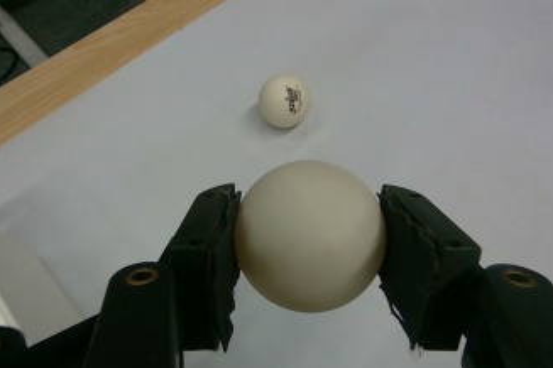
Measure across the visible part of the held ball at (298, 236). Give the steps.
Actual size ≈ 3.7 cm
Edges: (235, 236), (384, 236)
Apparent size = 384 - 235 = 149 px
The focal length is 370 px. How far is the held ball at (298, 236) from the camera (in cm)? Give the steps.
Depth = focal length × actual size / apparent size = 370 × 3.7 / 149 = 9.2 cm
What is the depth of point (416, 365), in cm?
21.2
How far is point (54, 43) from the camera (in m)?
1.350
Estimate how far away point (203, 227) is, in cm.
8.3
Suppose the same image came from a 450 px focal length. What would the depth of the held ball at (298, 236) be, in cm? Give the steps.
Depth = focal length × actual size / apparent size = 450 × 3.7 / 149 = 11.2 cm
